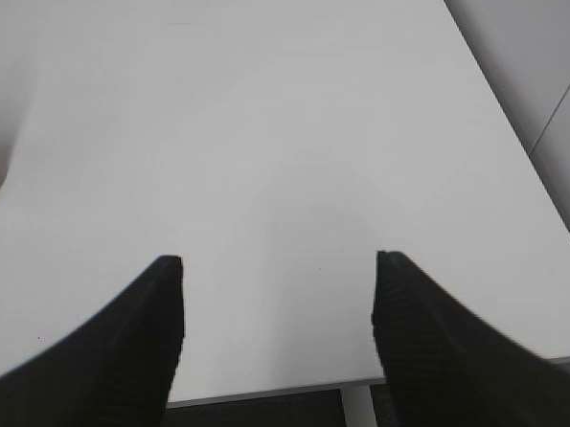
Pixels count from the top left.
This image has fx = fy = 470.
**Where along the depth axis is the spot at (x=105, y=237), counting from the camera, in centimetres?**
39.0 cm.

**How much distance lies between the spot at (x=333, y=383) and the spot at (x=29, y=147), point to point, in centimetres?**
34.3 cm.

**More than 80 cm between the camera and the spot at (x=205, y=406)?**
No.

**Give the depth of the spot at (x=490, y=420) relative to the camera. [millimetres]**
61 mm.

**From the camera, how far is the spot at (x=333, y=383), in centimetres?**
33.0 cm.

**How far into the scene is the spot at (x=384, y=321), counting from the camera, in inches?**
4.4 in.

